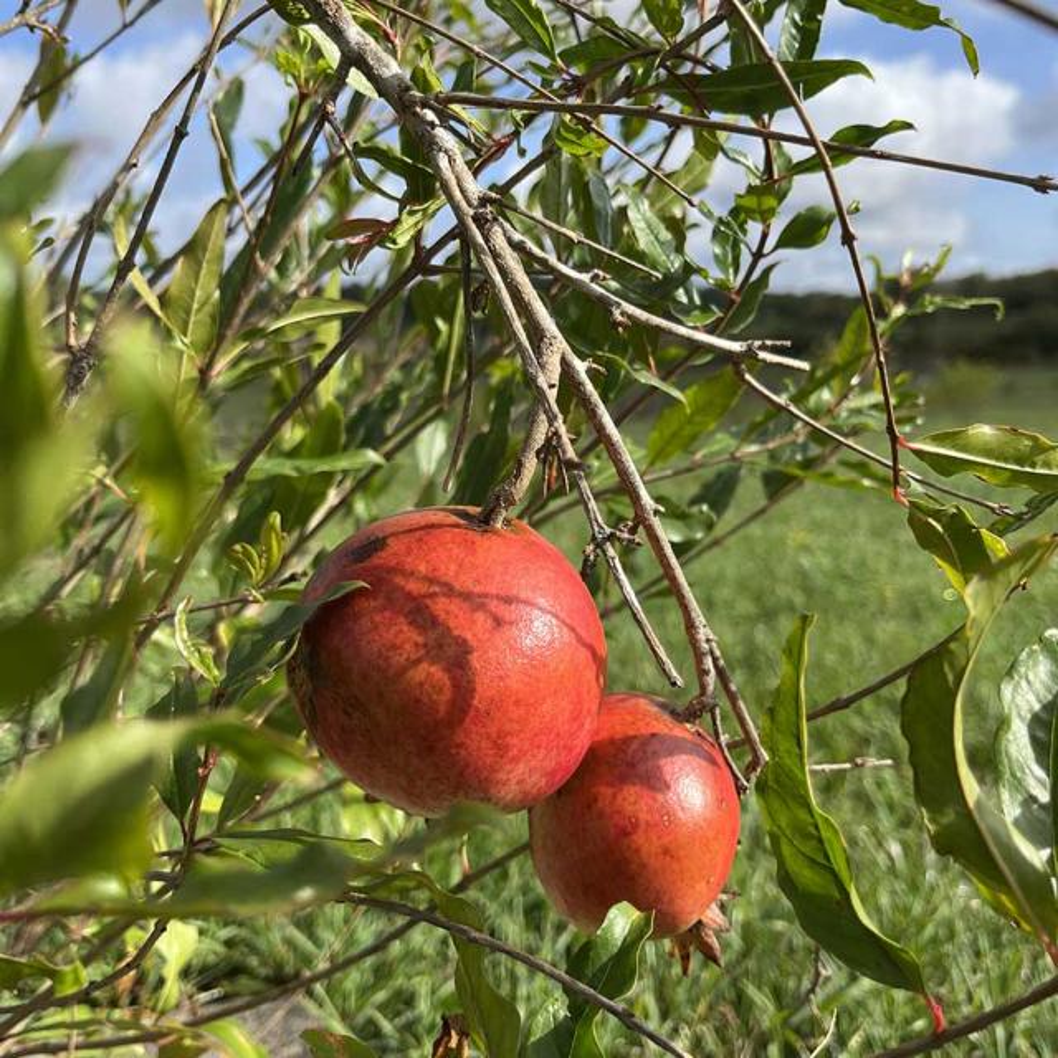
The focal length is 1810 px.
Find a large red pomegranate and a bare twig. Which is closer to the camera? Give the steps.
Large red pomegranate: at (452, 663), depth ≈ 43.7 cm
Bare twig: at (739, 128), depth ≈ 49.3 cm
Depths: 43.7 < 49.3
Closer to the camera: large red pomegranate
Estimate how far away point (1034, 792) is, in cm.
43.8
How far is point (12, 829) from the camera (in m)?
0.28
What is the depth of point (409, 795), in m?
0.45
